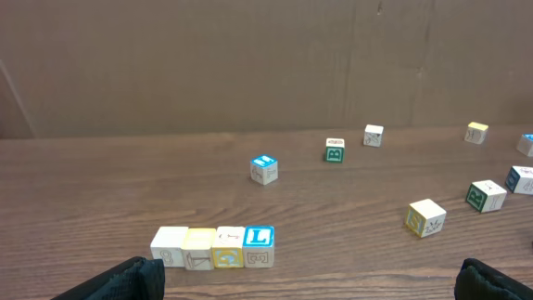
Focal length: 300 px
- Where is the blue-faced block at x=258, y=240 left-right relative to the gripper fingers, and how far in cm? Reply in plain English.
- For the fingers to line up with the blue-faced block at x=258, y=240, the hand should shift 3.9 cm to the left.
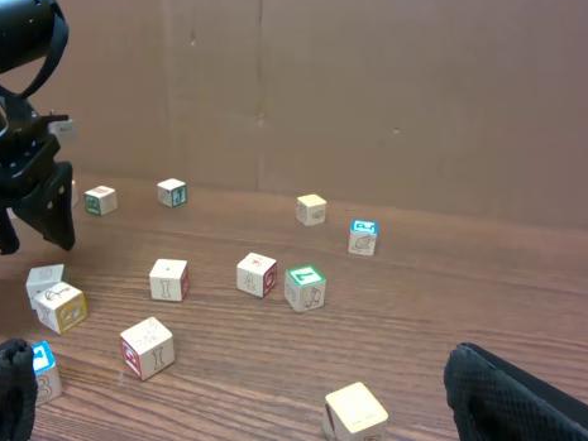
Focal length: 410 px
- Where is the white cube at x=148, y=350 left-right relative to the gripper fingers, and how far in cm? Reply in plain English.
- For the fingers to line up with the white cube at x=148, y=350, the hand should shift 7.8 cm to the left.
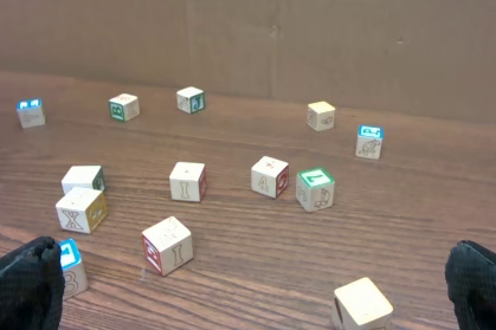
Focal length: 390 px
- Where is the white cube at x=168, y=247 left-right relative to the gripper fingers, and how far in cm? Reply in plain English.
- For the fingers to line up with the white cube at x=168, y=247, the hand should shift 7.8 cm to the left.
